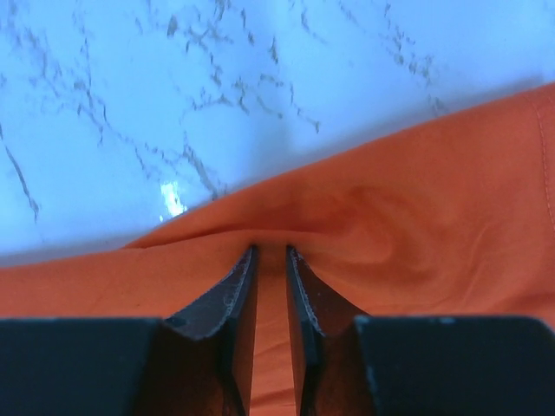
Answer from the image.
Prompt: Looking at this photo, would you say the spot at (x=329, y=74) is nearer to the camera than the spot at (x=310, y=301)? Write 1 for yes and 0 for no.
Response: 0

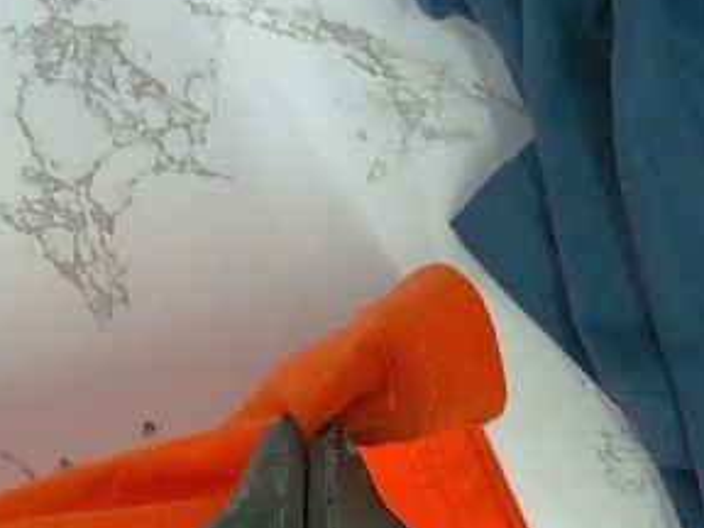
Prompt: Looking at this photo, would you say the spot at (x=658, y=446) is nearer to the camera than the spot at (x=228, y=133)? Write 1 for yes and 0 for no.
Response: 1

